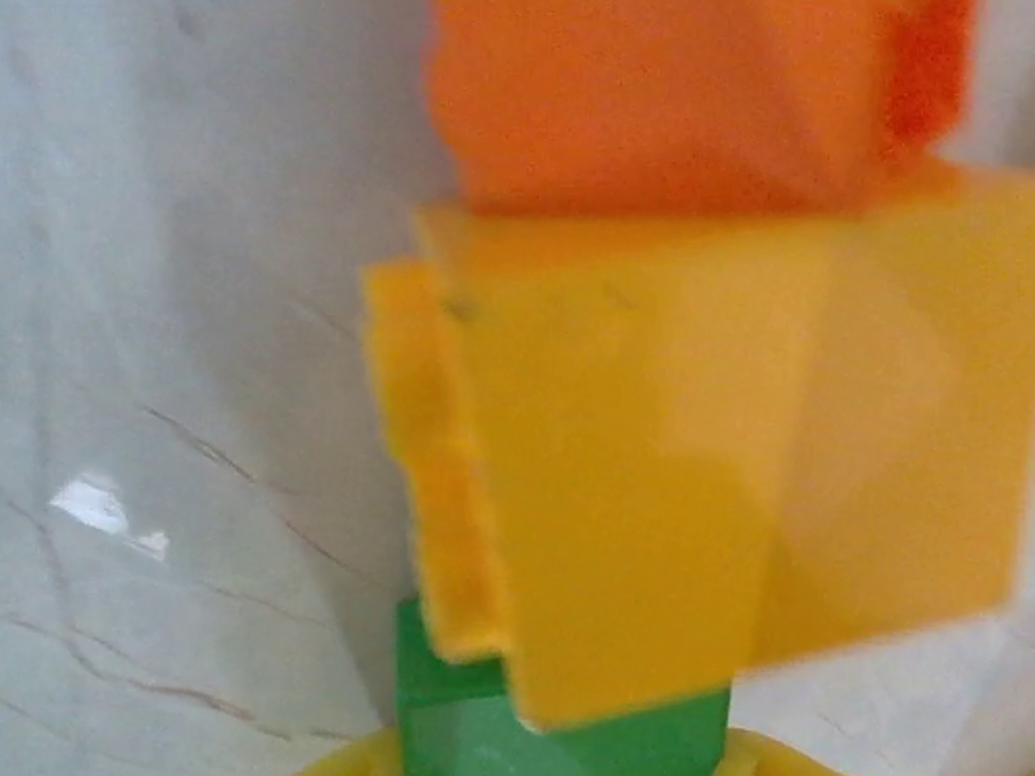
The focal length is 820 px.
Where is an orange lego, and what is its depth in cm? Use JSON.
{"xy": [602, 96], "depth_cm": 4.8}
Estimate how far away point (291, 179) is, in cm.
6.7
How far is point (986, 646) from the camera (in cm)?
10.9
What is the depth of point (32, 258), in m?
0.065
